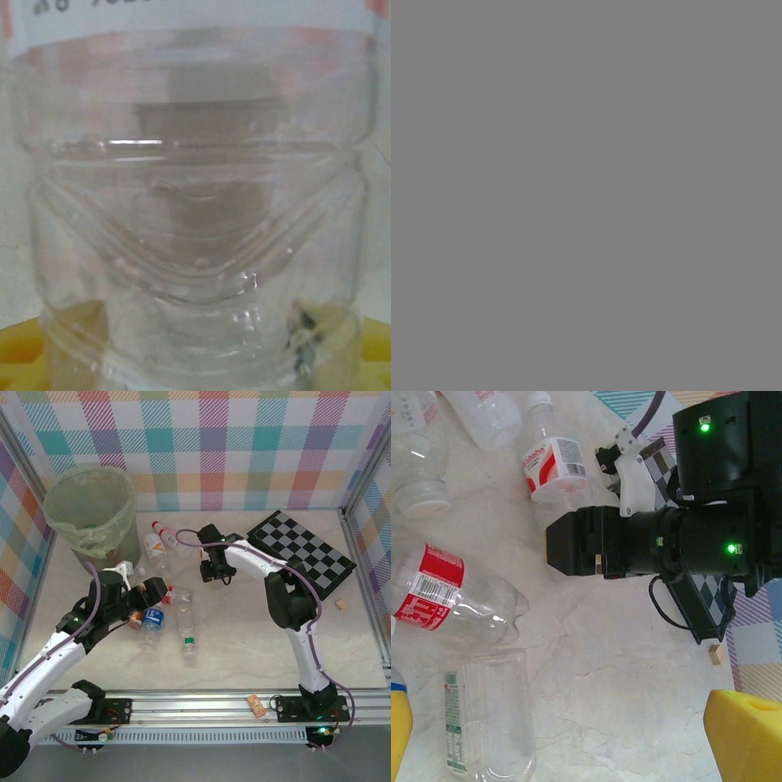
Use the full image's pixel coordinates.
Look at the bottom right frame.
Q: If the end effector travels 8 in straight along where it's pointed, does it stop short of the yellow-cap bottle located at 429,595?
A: nope
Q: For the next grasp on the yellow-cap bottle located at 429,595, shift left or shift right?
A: Should be left.
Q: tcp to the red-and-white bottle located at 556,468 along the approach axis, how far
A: The red-and-white bottle located at 556,468 is 11.6 in ahead.
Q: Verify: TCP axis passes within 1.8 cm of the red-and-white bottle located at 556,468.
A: nope
